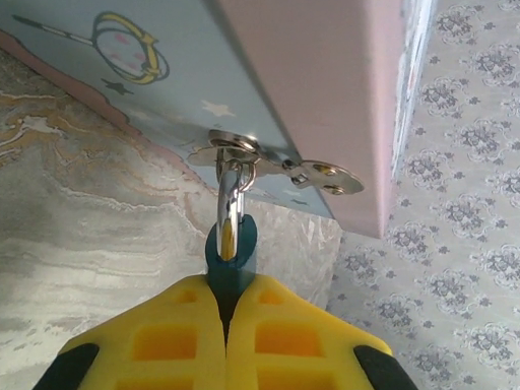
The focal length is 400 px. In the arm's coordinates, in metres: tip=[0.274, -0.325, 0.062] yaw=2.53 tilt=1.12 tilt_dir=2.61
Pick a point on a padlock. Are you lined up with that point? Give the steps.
Padlock: at (231, 254)
Where the gripper would land if lowered straight down: (75, 252)
Offset right in the image ≈ -0.001 m
Offset up in the image ≈ 0.015 m
Image right, in the arm's axes = (cos(yaw), sin(yaw)) = (cos(2.53), sin(2.53)) = (-0.819, 0.574)
Image up, in the arm's axes = (-sin(yaw), cos(yaw)) = (-0.574, -0.819)
Move = offset right · image right + offset up · image up = -0.001 · (-0.819, 0.574) + 0.015 · (-0.574, -0.819) = (-0.008, -0.013) m
New position = tip + move = (0.274, -0.325) + (-0.008, -0.013) = (0.266, -0.338) m
Distance to move = √((-0.008)² + (-0.013)²) = 0.015 m
Lined up (within 0.02 m)? 0.015 < 0.02, so yes
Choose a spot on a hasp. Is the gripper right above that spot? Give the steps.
Hasp: at (280, 167)
Where the gripper would land if lowered straight down: (75, 252)
Offset right in the image ≈ 0.020 m
Offset up in the image ≈ 0.029 m
Image right, in the arm's axes = (cos(yaw), sin(yaw)) = (cos(2.53), sin(2.53)) = (-0.819, 0.574)
Image up, in the arm's axes = (-sin(yaw), cos(yaw)) = (-0.574, -0.819)
Move = offset right · image right + offset up · image up = 0.020 · (-0.819, 0.574) + 0.029 · (-0.574, -0.819) = (-0.033, -0.012) m
New position = tip + move = (0.274, -0.325) + (-0.033, -0.012) = (0.241, -0.337) m
Distance to move = √((-0.033)² + (-0.012)²) = 0.035 m
Lined up (within 0.02 m)? 0.035 ≥ 0.02, so no
